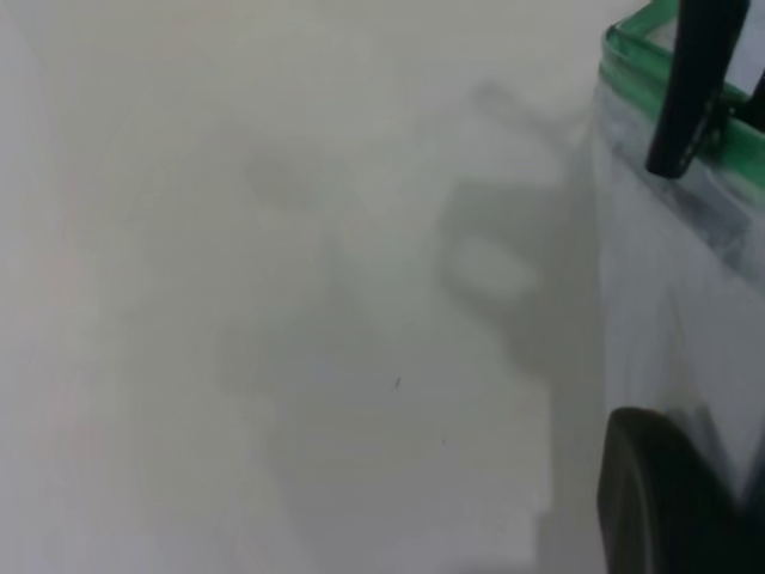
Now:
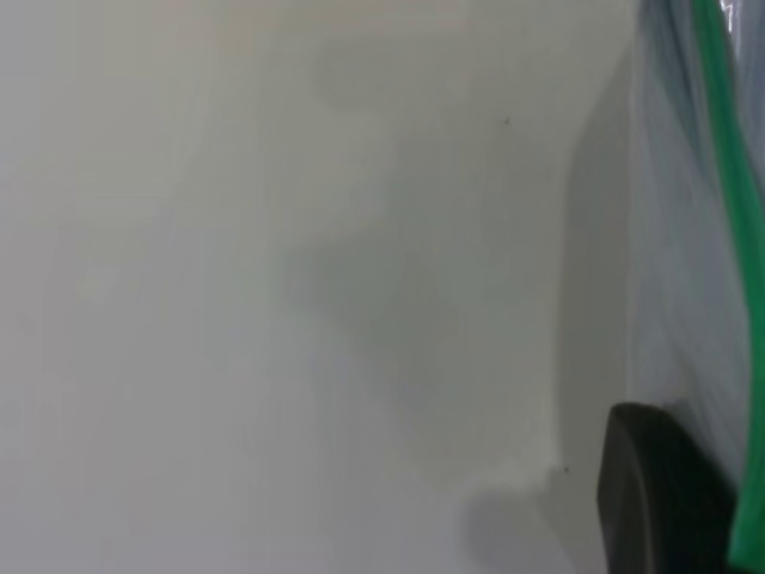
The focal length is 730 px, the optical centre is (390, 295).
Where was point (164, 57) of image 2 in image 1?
[26, 327]
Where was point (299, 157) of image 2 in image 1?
[174, 433]
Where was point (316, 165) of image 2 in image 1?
[193, 442]
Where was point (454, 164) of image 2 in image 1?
[341, 434]
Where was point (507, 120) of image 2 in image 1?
[393, 381]
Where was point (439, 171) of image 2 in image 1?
[325, 443]
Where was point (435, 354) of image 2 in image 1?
out of view
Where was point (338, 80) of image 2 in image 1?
[215, 344]
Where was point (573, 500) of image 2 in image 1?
out of view
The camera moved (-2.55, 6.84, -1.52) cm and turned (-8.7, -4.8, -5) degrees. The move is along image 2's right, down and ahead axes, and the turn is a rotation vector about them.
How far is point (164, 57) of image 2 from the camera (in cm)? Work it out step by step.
Match in image 1: (26, 327)
Lens distortion: small
With the camera's turn undone = (26, 327) rotated by (8.7, 4.8, 5) degrees = (100, 188)
Shift in y = 188 - 57 = 131 px
Pixels from centre = 188 - 295 = -107 px
Depth = (focal length * move down - pixels from centre * move ahead) / shift = (730 * 6.84 - (-107) * (-1.52)) / 131 = (4993.2 - 162.64) / 131 = 4830.56 / 131 = 36.9 cm
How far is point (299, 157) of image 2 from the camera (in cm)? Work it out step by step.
Match in image 1: (174, 433)
Lens distortion: small
With the camera's turn undone = (174, 433) rotated by (8.7, 4.8, 5) degrees = (236, 303)
Shift in y = 303 - 157 = 146 px
Pixels from centre = 303 - 295 = 8 px
Depth = (focal length * move down - pixels from centre * move ahead) / shift = (730 * 6.84 - 8 * (-1.52)) / 146 = (4993.2 - (-12.16)) / 146 = 5005.36 / 146 = 34.3 cm
